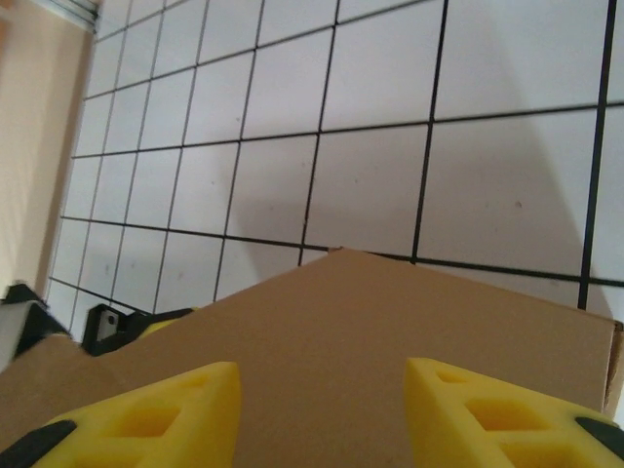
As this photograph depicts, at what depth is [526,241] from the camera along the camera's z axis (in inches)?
9.12

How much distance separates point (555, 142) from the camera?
230 mm

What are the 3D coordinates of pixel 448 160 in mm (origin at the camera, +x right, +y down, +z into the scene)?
(95, -54, 267)

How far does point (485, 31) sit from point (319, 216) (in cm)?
17.9

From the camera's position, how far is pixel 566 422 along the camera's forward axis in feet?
0.199

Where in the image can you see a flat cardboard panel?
(370,332)

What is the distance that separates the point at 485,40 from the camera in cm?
26.3

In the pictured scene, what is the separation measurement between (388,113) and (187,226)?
0.251 meters

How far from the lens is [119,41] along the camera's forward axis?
593 millimetres

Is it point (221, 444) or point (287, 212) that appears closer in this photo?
point (221, 444)

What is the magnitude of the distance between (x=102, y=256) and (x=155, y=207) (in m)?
0.131

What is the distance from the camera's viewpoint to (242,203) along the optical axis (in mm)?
381

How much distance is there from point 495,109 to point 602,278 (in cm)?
12.1

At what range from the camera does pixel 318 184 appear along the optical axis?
330mm

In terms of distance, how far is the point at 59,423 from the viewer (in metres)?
0.064

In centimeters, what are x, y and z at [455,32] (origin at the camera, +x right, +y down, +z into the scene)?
(10.4, -14.8, 27.6)

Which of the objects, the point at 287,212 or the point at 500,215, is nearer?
the point at 500,215

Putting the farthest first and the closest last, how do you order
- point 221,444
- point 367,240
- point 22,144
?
point 22,144 → point 367,240 → point 221,444
